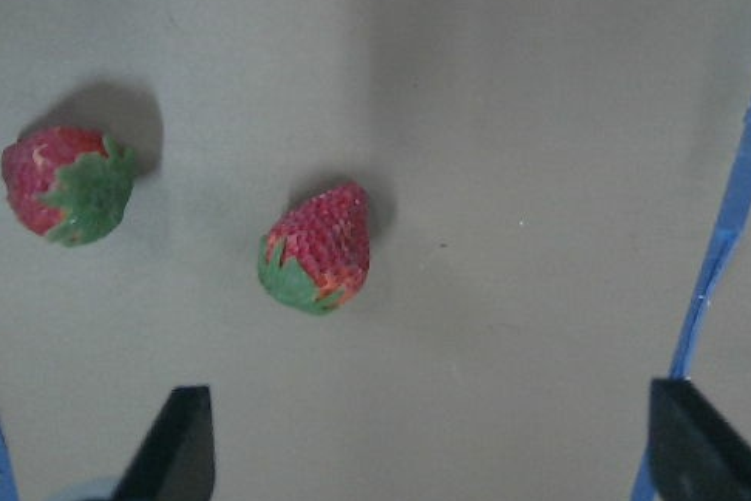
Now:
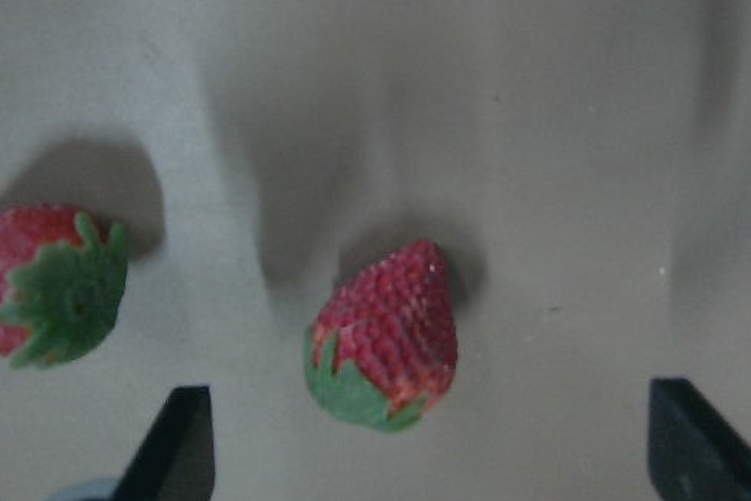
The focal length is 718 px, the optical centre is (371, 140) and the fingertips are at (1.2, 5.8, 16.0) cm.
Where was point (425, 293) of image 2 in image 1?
[350, 218]
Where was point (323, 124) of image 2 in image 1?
[290, 91]
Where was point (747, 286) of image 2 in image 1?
[582, 241]
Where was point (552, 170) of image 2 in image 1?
[449, 142]
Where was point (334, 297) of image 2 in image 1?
[284, 216]
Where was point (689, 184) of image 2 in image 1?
[546, 163]
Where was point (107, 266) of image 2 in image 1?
[122, 176]
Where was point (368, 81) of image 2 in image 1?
[325, 63]
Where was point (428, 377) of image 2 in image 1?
[347, 275]
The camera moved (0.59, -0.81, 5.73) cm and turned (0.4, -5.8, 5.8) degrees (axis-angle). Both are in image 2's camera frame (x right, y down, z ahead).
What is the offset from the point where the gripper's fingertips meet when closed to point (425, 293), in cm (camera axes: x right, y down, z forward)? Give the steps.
Match in image 1: (350, 218)
Lens distortion: small
Without the rotation = (350, 218) rotated by (-0.4, 5.8, -5.8) degrees = (431, 221)
Shift in y = 221 − 293 = -72 px
Pixels from centre = 221 − 140 = 81 px
Depth = (focal length × move down − pixels from centre × move ahead) ÷ shift = (718 × (-0.81) − 81 × 5.73) ÷ (-72) = (-581.58 − 464.13) ÷ (-72) = -1045.71 ÷ (-72) = 14.5 cm
Right of the camera = (x − centre x) × depth ÷ focal length = (425 − 371) × 14.5 ÷ 718 = 1.1 cm
Down from the camera = (y − centre y) × depth ÷ focal length = (293 − 140) × 14.5 ÷ 718 = 3.1 cm
From the fingertips = (right, down, depth) − fingertips = (1.1, 3.1, 14.5) − (1.2, 5.8, 16.0) = (-0.1, -2.7, -1.5) cm
Between the fingers? no
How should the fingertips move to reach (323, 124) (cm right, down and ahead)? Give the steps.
Match in image 1: (290, 91)
Lens distortion: small
Without the rotation = (290, 91) rotated by (-0.4, 5.8, -5.8) degrees = (359, 101)
Shift in x = 359 − 323 = 36 px
Pixels from centre = 359 − 371 = -12 px
Depth = (focal length × move right − pixels from centre × move ahead) ÷ shift = (718 × 0.59 − (-12) × 5.73) ÷ 36 = (423.62 − (-68.76)) ÷ 36 = 492.38 ÷ 36 = 13.7 cm
Right of the camera = (x − centre x) × depth ÷ focal length = (323 − 371) × 13.7 ÷ 718 = -0.9 cm
Down from the camera = (y − centre y) × depth ÷ focal length = (124 − 140) × 13.7 ÷ 718 = -0.3 cm
From the fingertips = (right, down, depth) − fingertips = (-0.9, -0.3, 13.7) − (1.2, 5.8, 16.0) = (-2.1, -6.1, -2.3) cm
Between the fingers? no
